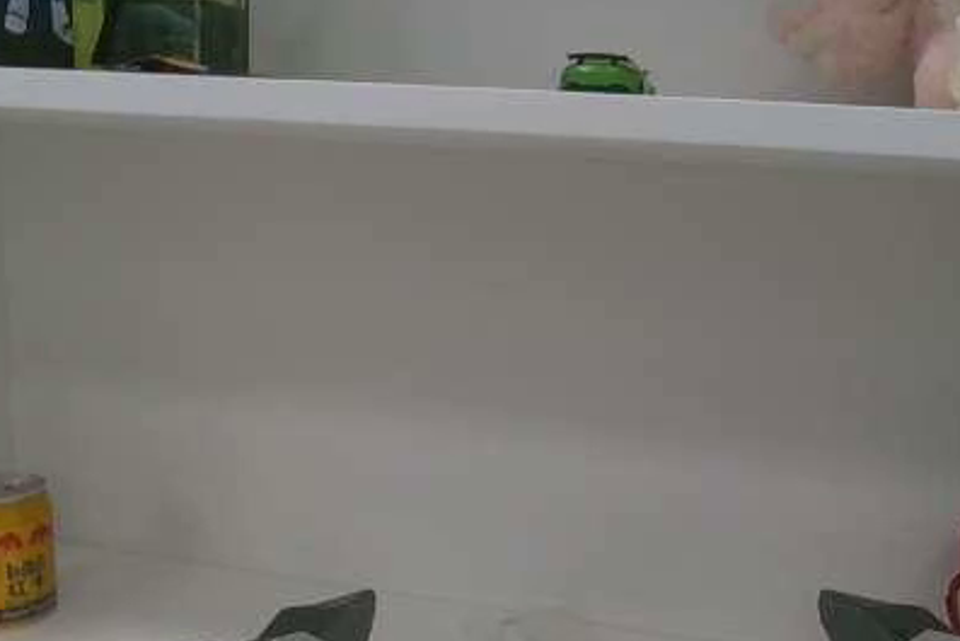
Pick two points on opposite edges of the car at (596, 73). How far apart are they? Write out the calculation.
Real size ~ 3.9 cm
Endpoints: (562, 73), (646, 73)
Apparent size = 646 - 562 = 84 px
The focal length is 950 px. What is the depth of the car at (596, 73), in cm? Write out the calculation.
Distance from the camera = focal length * real size / apparent size = 950 * 3.9 / 84 = 44.1 cm
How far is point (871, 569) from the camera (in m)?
0.635
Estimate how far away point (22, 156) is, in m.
0.707
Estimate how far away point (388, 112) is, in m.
0.402
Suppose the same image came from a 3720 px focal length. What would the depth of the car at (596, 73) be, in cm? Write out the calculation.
Distance from the camera = focal length * real size / apparent size = 3720 * 3.9 / 84 = 172.7 cm
